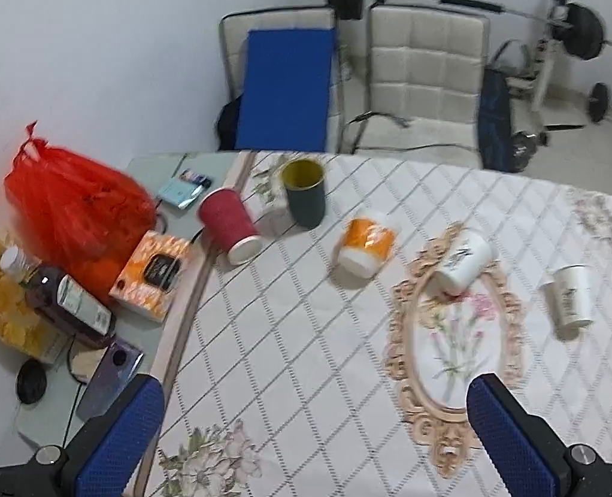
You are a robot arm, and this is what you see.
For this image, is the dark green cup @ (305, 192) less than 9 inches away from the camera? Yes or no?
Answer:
No
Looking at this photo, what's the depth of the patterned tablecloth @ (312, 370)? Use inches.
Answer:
Approximately 19.0 inches
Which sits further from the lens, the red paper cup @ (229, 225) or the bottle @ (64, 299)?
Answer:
The red paper cup
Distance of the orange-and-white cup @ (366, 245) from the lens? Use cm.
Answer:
Approximately 51.2 centimetres
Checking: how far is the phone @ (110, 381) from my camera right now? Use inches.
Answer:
Approximately 19.4 inches
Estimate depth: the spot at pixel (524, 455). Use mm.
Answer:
Approximately 71 millimetres
